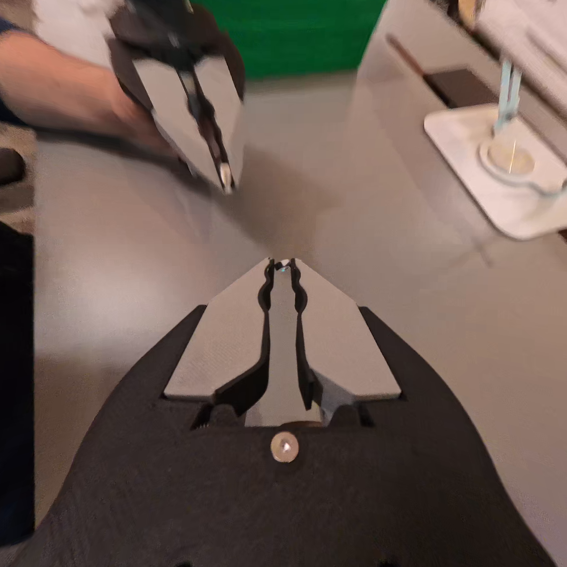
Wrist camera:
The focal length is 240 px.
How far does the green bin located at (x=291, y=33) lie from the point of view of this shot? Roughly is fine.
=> About 0.33 meters.
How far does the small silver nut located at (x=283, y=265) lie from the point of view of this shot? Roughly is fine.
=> About 0.20 meters.
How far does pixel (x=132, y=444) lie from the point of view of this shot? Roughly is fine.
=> About 0.05 meters.
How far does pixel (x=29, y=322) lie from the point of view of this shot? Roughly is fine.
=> About 0.27 meters.
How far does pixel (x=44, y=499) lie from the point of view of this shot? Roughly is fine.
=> About 0.17 meters.
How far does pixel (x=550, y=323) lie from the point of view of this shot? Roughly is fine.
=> About 0.25 meters.
